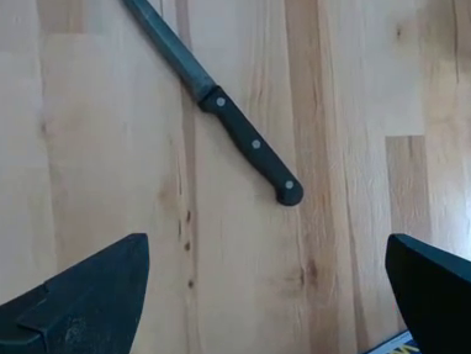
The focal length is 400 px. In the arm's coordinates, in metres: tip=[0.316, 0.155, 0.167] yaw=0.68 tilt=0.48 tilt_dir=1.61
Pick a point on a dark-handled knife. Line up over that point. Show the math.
Dark-handled knife: pixel (215, 101)
Spot straight below the gripper: (170, 211)
Error right in the picture ≈ 0.030 m
Error up in the picture ≈ 0.076 m
Picture right, in the arm's axes = (cos(yaw), sin(yaw)) = (cos(0.68), sin(0.68)) = (0.778, 0.629)
Picture up, in the arm's axes = (-sin(yaw), cos(yaw)) = (-0.629, 0.778)
Move = error right · picture right + error up · picture up = 0.030 · (0.778, 0.629) + 0.076 · (-0.629, 0.778) = (-0.024, 0.078) m
New position = tip + move = (0.316, 0.155) + (-0.024, 0.078) = (0.292, 0.233) m
Distance to move = √((-0.024)² + 0.078²) = 0.082 m
Already lined up (within 0.02 m)? 0.082 ≥ 0.02, so no
